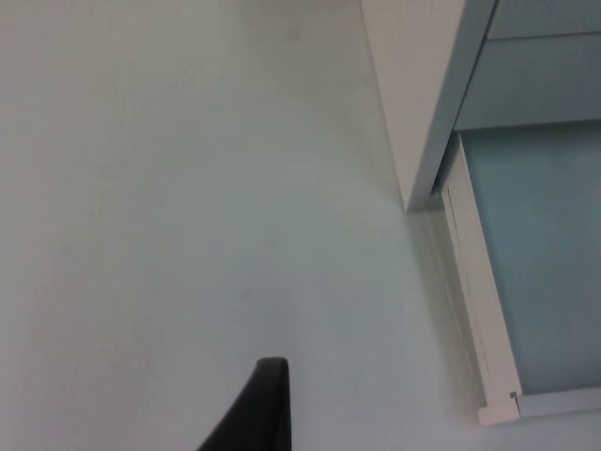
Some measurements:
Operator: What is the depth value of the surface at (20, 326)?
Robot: The surface at (20, 326) sits about 412 millimeters away.
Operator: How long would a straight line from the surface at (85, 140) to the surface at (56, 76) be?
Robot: Somewhere around 83 millimeters.
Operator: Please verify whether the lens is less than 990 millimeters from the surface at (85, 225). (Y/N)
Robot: Y.
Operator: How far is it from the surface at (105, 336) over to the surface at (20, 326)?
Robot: 62 millimeters or so.
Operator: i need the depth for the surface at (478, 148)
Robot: I'd estimate 462 millimeters.
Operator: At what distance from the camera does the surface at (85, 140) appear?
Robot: Looks like 493 millimeters.
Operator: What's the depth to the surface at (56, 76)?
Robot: Approximately 529 millimeters.
